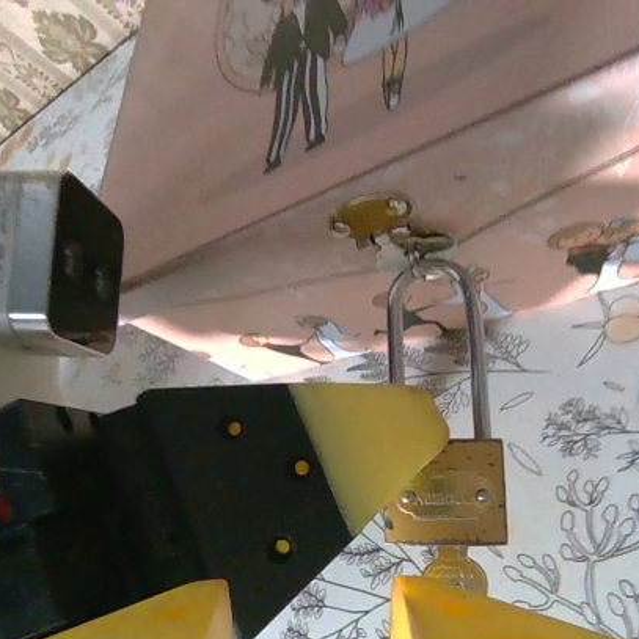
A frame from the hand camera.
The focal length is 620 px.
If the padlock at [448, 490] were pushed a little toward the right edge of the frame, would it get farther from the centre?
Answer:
yes
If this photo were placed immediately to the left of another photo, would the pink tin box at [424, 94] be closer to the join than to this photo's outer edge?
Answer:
yes
